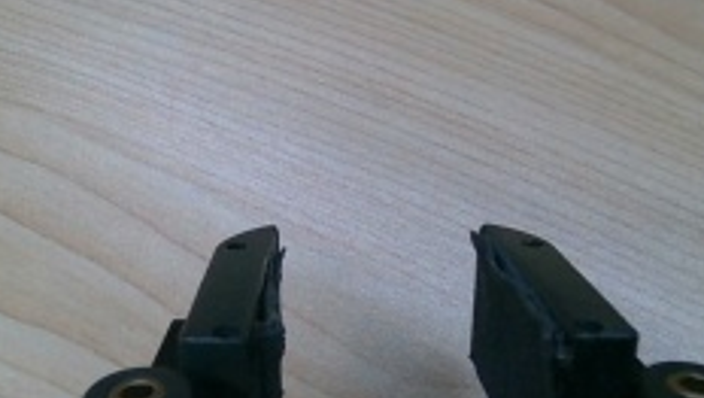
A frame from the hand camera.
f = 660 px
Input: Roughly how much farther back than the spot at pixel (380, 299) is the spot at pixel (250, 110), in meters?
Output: The gap is 0.021 meters.
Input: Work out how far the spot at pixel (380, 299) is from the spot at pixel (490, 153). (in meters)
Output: They're about 0.042 meters apart.
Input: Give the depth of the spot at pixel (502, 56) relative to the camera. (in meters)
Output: It's about 0.161 meters away.
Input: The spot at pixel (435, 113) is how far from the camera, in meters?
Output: Its depth is about 0.153 meters.
